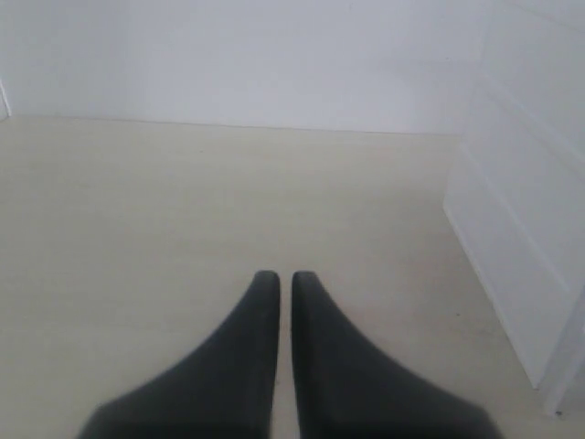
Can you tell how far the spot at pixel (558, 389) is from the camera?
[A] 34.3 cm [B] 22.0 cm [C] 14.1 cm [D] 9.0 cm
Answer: [B]
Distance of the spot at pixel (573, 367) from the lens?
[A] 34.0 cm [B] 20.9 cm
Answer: [B]
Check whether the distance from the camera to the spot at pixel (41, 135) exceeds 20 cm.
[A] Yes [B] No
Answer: [A]
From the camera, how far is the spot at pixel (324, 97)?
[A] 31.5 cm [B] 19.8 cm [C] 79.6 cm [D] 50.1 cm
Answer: [D]
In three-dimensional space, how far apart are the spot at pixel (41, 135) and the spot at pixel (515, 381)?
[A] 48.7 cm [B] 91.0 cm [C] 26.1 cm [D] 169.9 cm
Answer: [A]
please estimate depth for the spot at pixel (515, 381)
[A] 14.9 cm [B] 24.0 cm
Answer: [B]
